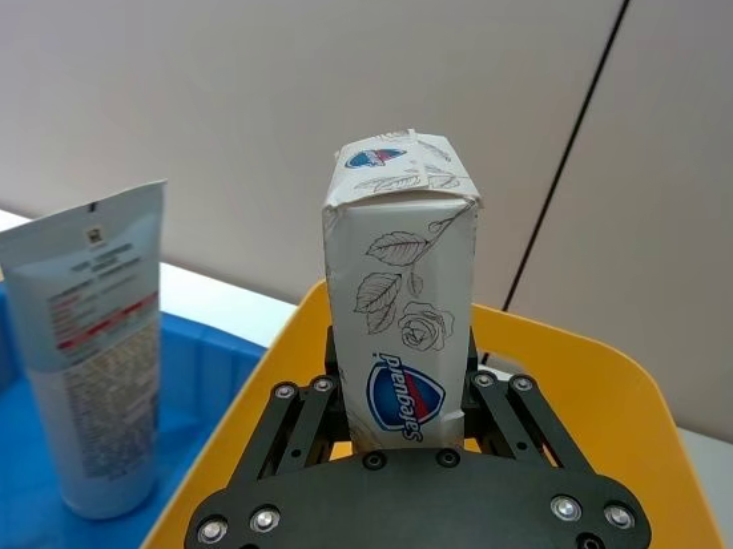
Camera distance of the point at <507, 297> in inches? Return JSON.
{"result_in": 17.4}

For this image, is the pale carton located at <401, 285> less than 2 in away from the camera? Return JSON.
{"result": false}

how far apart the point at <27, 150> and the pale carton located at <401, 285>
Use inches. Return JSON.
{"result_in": 19.9}

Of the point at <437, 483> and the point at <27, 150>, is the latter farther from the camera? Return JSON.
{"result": true}

